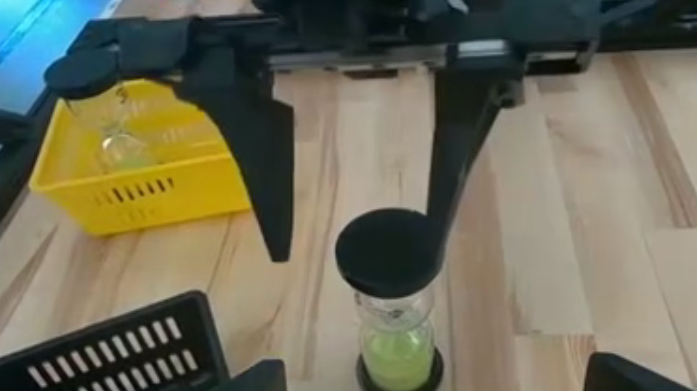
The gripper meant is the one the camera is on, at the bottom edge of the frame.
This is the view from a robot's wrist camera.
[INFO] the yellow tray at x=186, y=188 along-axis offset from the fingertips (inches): 11.6
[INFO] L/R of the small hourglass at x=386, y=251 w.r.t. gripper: left
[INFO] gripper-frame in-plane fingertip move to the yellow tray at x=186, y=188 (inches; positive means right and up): (-5.6, -1.0)
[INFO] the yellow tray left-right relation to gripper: left
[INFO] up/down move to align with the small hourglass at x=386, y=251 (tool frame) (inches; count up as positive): -0.8
